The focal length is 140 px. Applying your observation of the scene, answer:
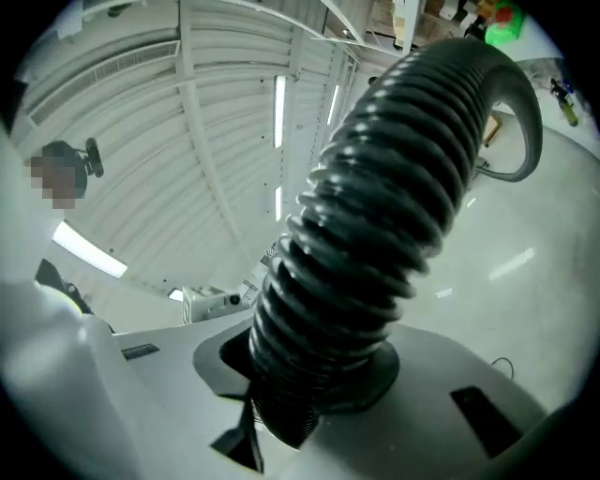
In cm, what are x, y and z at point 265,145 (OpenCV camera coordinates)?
(-65.5, -194.6, 265.8)

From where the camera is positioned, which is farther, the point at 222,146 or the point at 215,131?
the point at 222,146

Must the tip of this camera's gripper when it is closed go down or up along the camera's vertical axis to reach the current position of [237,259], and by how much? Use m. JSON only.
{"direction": "down", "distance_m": 0.585}

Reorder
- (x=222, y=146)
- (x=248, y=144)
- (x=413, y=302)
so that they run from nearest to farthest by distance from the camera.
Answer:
(x=413, y=302), (x=222, y=146), (x=248, y=144)

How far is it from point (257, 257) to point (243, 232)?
174.3 centimetres

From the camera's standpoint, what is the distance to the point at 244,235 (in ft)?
12.30

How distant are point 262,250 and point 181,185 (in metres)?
3.96

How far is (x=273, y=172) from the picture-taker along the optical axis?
3442 mm

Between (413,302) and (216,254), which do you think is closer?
(413,302)

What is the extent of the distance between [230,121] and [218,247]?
8.209 feet

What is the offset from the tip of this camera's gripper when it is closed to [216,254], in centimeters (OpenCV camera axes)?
(-186.9, 33.7, 292.5)

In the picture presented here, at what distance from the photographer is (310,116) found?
3359mm

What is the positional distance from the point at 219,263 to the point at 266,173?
252.7 cm

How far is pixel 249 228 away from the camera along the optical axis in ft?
12.54

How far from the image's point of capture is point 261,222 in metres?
4.25

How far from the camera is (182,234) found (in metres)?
1.98

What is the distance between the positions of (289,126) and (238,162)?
4.765 feet

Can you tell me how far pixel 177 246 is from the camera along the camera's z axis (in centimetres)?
196.8

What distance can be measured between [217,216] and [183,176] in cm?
109.2

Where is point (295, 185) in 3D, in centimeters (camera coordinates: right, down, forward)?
(-4.0, -197.4, 512.7)

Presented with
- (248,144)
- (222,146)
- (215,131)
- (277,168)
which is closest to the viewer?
(215,131)

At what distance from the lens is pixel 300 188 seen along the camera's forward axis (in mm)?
5739

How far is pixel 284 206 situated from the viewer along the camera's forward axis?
5.03 m

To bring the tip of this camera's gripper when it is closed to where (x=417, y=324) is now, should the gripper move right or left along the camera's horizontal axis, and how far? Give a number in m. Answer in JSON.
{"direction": "right", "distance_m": 0.928}

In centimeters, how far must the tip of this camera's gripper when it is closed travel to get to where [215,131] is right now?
242.0

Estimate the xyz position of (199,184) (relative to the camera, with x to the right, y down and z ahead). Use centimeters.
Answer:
(-148.8, -81.8, 184.2)
